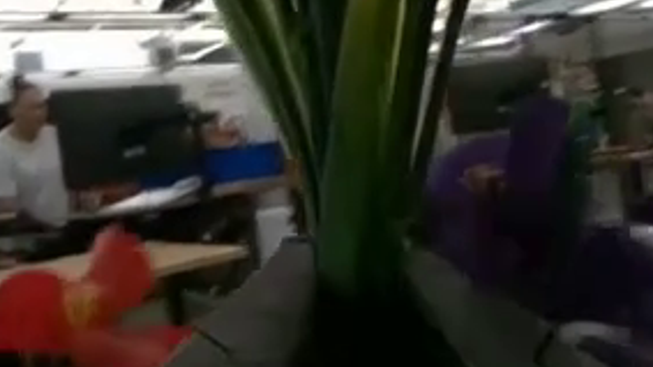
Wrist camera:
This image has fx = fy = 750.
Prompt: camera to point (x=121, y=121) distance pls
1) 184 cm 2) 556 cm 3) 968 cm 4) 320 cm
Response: 4

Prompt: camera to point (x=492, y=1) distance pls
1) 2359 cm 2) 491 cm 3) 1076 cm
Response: 2

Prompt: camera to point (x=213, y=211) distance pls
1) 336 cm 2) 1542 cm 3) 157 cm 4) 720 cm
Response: 1

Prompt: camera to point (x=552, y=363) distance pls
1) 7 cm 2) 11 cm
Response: 1

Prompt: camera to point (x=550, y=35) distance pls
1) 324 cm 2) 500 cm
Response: 2

